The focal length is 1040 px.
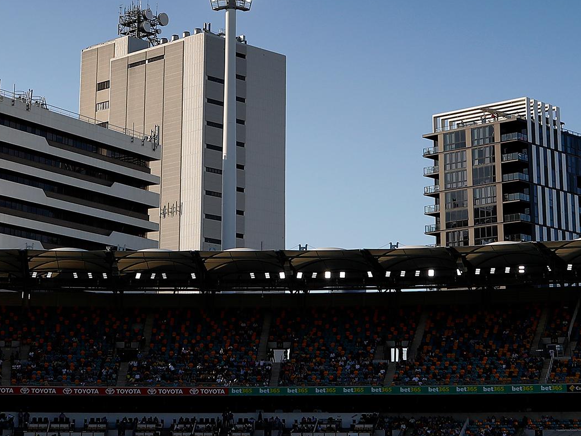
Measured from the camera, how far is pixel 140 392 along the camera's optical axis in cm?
7137

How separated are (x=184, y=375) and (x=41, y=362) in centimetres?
1047

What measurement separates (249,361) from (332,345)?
6.33 m

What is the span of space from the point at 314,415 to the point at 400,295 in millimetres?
11705

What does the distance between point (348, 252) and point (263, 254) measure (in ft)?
19.3

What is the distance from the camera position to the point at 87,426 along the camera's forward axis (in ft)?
235

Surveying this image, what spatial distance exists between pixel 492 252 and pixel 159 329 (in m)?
25.7

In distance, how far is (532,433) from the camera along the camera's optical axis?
68205 mm

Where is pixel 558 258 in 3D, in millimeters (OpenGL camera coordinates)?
(17917, -2693, -70182)

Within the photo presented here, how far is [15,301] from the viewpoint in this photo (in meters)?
78.3

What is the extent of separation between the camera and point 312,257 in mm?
71185

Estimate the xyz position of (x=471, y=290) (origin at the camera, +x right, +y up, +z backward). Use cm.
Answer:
(1346, -539, -7800)

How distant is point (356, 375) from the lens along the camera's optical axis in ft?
241

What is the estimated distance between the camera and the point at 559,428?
68342 mm

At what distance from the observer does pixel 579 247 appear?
6796cm

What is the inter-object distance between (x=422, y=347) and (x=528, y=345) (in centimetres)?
748

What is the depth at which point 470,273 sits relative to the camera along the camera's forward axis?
73.2 metres

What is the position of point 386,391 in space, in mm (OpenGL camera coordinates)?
(6455, -11712, -70321)
